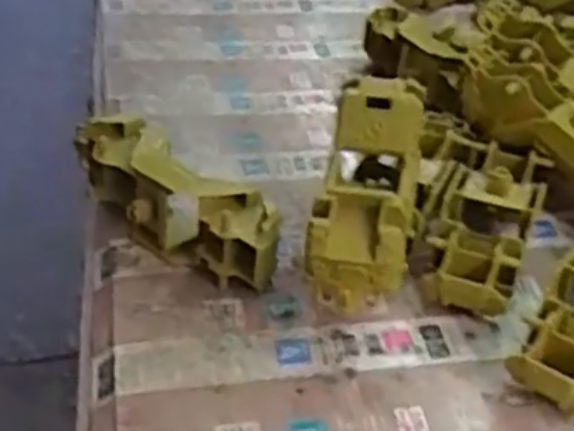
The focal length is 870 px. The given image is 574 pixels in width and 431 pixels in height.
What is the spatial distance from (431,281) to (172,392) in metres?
0.163

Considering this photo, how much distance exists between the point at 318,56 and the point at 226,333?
15.27 inches

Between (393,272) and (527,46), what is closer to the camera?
(393,272)

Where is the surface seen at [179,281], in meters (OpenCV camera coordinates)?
(-0.068, 0.042, 0.553)

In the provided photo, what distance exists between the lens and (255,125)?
2.369 feet

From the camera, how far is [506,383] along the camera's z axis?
0.486 metres

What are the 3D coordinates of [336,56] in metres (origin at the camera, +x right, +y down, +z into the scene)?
(0.048, -0.153, 0.825)

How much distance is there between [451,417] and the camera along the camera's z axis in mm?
465

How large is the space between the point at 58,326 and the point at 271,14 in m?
0.894

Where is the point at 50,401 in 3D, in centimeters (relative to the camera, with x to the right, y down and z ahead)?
(-38.3, 30.2, 142.9)

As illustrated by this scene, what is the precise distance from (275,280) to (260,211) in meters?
0.046

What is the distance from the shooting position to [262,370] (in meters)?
0.491

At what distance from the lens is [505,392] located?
1.578ft

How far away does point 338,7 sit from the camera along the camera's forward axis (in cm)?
91.9

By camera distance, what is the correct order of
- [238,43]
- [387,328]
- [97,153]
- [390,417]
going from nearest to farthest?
[390,417] → [387,328] → [97,153] → [238,43]

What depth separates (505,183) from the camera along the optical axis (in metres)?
0.556

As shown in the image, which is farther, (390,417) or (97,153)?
(97,153)

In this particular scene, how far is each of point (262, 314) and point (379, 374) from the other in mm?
84

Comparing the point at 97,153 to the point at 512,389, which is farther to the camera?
the point at 97,153

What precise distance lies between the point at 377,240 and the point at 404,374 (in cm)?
8.2

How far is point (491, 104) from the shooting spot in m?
0.611

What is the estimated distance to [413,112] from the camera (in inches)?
21.46

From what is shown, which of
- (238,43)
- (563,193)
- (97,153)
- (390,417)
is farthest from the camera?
(238,43)
